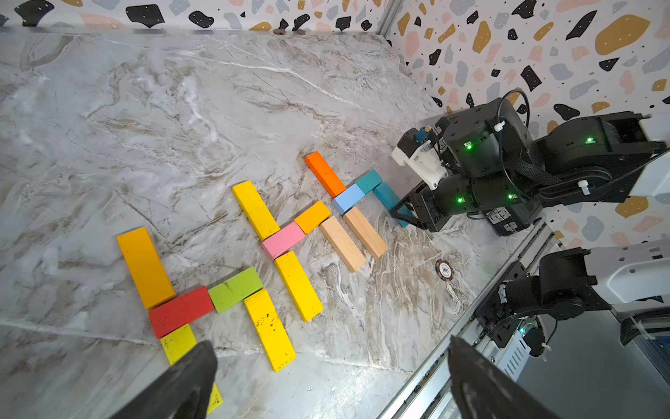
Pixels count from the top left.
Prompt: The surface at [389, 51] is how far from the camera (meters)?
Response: Along the camera's viewing axis, the surface at [389, 51] is 0.753 m out.

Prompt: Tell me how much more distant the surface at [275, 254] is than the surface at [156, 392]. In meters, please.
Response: From the camera, the surface at [275, 254] is more distant than the surface at [156, 392] by 0.263 m.

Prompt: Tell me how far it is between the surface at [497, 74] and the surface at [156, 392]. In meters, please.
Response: The Euclidean distance from the surface at [497, 74] to the surface at [156, 392] measures 0.832 m.

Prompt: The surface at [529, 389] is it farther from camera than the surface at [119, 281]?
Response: yep

